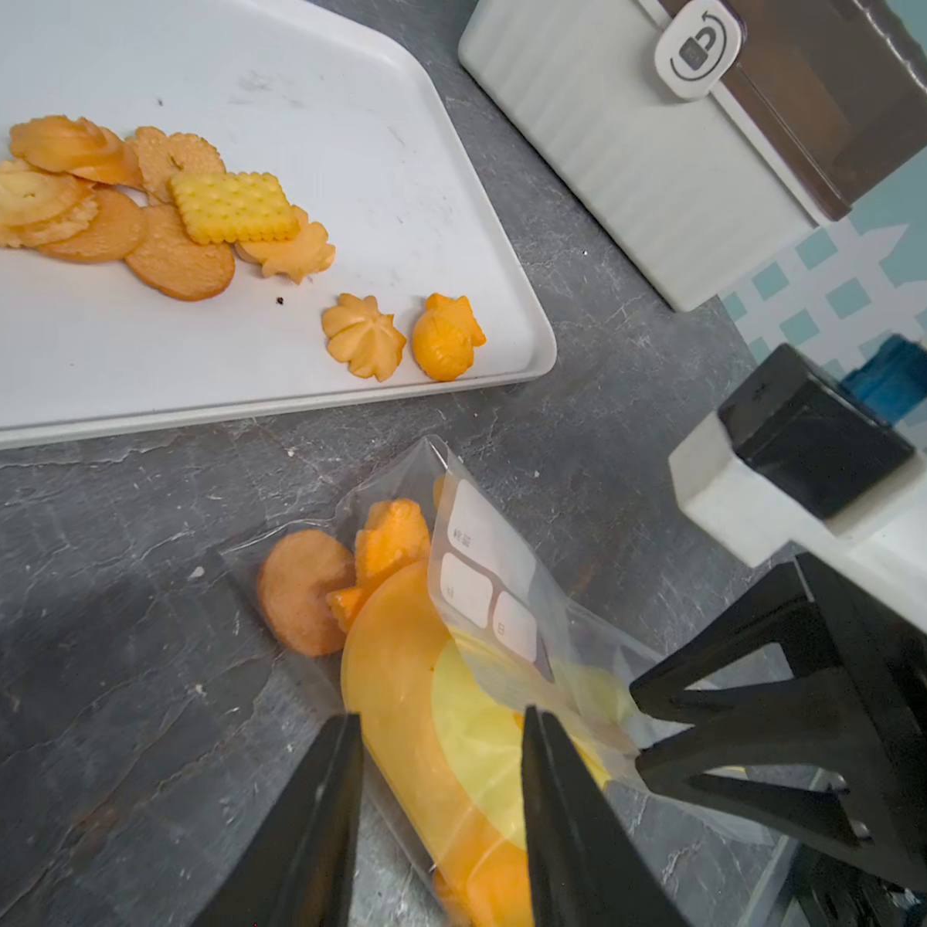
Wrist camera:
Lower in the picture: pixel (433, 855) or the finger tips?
Pixel (433, 855).
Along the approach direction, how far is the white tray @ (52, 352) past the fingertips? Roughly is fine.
About 108 mm.
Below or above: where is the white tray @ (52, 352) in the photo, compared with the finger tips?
Above.
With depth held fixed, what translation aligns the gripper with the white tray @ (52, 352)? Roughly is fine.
Left 130 mm, up 37 mm.
